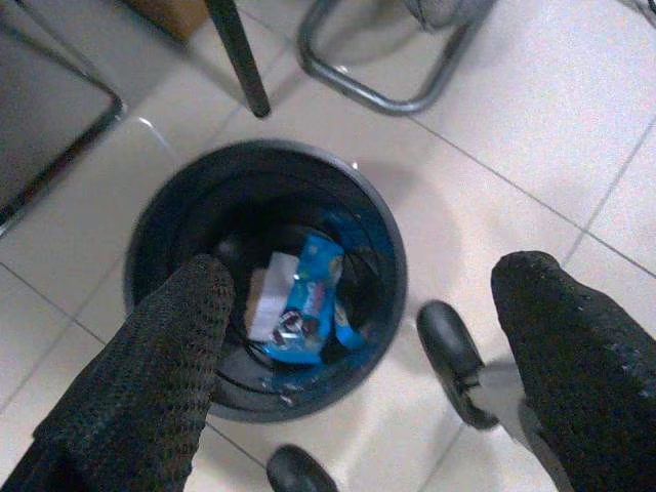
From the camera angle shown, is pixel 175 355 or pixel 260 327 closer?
pixel 175 355

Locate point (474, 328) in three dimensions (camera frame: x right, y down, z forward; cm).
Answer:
(22.0, 12.9, 64.4)

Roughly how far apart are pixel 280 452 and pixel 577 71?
76.1cm

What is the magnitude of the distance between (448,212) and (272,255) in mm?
293

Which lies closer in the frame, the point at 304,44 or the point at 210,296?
the point at 210,296

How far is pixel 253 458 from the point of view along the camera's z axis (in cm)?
58.8

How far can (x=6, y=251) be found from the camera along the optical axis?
2.082 feet

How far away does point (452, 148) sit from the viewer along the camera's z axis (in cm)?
67.4

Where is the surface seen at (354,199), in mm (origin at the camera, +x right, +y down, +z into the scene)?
(26, -53, 481)

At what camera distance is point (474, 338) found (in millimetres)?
639

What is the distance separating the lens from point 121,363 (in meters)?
0.06

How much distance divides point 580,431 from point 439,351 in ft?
1.74

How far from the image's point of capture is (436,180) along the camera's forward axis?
675 millimetres

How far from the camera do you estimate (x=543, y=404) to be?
0.261ft

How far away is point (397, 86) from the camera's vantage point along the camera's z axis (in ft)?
2.24

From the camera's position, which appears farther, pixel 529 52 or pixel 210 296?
pixel 529 52

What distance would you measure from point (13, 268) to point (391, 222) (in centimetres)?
59.2

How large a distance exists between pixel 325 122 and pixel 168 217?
0.33m

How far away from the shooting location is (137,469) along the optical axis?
0.06 m

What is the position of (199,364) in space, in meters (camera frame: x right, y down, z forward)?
(-0.026, 0.023, 0.081)

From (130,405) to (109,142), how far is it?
0.72 m
